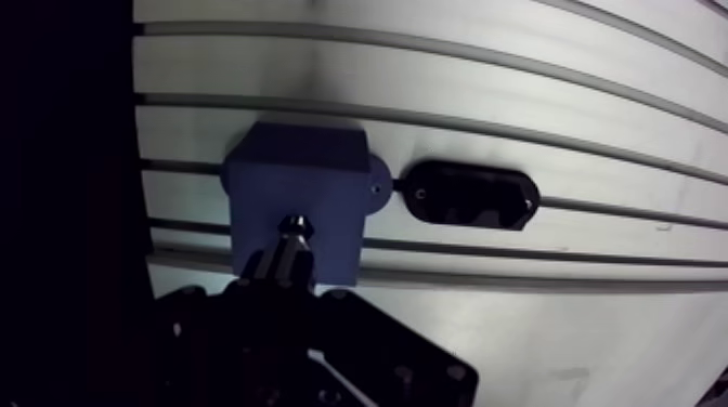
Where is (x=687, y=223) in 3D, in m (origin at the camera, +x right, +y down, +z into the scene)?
(0.328, 0.009, 0.320)

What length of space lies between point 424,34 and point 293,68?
0.086 metres

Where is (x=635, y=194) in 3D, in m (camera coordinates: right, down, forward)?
(0.237, -0.018, 0.300)

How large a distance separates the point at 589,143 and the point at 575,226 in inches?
2.82

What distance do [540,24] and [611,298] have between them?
262 millimetres

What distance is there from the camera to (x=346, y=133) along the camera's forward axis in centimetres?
26.3

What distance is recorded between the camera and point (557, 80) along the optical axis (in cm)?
25.6

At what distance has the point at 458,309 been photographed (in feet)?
1.106

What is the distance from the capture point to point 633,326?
1.193 ft

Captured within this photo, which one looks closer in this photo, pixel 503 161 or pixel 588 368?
pixel 503 161

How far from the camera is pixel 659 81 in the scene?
0.828ft

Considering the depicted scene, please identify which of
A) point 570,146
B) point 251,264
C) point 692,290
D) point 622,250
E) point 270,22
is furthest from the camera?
point 692,290

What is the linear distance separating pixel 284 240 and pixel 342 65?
132 millimetres

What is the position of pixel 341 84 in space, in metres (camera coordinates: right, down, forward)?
(-0.011, -0.083, 0.257)

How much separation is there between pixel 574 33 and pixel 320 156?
195mm

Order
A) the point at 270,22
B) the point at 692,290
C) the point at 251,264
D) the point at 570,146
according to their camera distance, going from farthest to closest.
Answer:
the point at 692,290, the point at 570,146, the point at 270,22, the point at 251,264

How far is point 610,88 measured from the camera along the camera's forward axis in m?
0.265

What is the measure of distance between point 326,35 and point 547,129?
0.167 metres

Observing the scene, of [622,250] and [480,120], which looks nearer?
[480,120]

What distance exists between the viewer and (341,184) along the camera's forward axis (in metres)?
0.214

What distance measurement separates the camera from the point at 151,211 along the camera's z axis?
0.296 meters

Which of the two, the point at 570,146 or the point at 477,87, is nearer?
the point at 477,87

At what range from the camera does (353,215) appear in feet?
0.733
